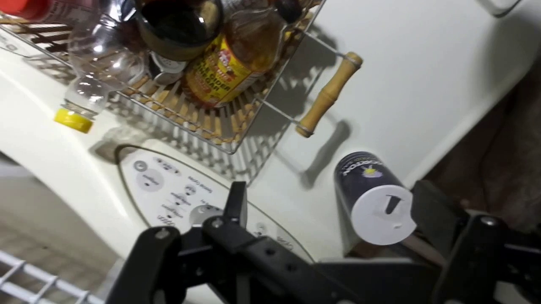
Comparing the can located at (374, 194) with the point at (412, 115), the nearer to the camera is the can located at (374, 194).
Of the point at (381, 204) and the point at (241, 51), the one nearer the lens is the point at (241, 51).
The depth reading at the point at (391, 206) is 381 mm.
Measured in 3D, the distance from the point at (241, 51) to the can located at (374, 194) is 229 mm.
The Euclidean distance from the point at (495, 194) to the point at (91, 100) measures 1647 mm.
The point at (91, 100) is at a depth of 332 mm.
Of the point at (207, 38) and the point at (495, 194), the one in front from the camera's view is the point at (207, 38).
